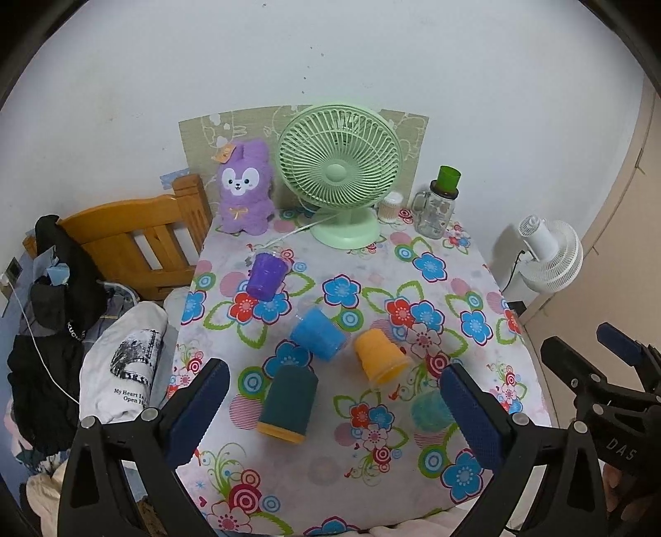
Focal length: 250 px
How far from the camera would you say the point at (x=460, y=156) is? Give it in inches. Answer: 22.6
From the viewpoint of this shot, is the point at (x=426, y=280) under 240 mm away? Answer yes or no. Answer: no
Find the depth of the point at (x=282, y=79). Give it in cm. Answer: 39.6
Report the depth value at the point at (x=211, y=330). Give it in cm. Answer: 43.1
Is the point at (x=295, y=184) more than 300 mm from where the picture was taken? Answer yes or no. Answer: yes
